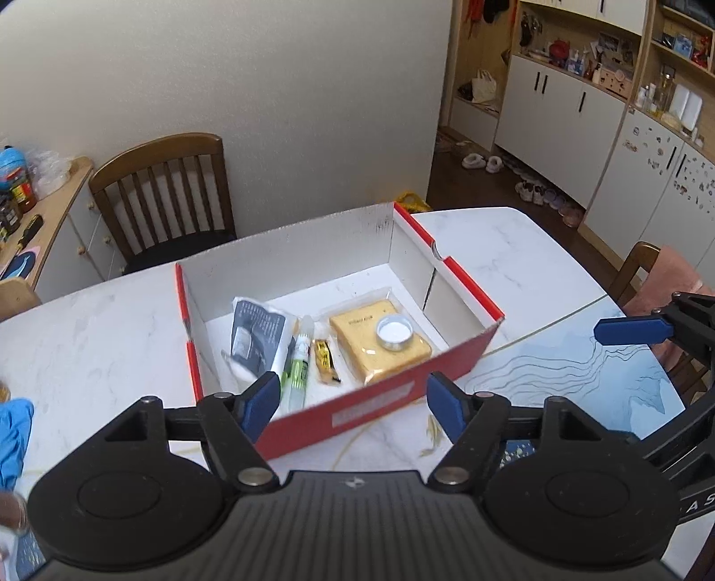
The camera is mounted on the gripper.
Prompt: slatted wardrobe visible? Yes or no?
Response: No

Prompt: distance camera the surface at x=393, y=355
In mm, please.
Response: Approximately 347 mm

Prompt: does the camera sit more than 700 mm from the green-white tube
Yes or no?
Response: No

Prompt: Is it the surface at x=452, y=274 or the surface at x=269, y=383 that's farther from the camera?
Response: The surface at x=452, y=274

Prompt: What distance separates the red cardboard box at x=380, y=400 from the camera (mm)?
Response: Approximately 289 mm

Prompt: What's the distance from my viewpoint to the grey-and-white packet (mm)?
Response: Approximately 348 mm

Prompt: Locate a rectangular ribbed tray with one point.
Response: No rectangular ribbed tray visible

